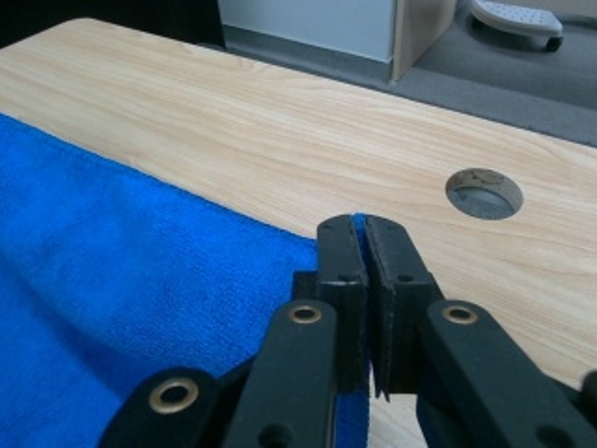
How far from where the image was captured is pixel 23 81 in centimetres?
42.8

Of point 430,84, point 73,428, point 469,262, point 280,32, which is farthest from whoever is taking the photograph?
point 280,32

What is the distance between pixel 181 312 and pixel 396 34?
146.1 centimetres

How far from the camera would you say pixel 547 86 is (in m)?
1.377

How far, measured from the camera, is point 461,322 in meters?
0.066

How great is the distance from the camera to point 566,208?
0.248 m

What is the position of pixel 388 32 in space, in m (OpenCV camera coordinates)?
(0.314, -0.660, 1.377)

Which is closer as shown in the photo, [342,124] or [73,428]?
[73,428]

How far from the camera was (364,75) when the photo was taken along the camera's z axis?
1.532 meters

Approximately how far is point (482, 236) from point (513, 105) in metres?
1.313

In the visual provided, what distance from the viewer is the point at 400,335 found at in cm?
7.6

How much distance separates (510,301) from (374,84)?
1398 millimetres

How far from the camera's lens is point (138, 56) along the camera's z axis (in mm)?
446

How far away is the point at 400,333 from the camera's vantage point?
0.248 ft

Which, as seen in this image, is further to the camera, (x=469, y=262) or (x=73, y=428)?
(x=469, y=262)

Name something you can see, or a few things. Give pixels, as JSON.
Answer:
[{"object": "cloth", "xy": [68, 280]}]

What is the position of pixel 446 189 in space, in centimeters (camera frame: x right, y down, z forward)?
(10.2, -2.4, 27.2)

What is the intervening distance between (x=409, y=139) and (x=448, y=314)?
0.863 ft
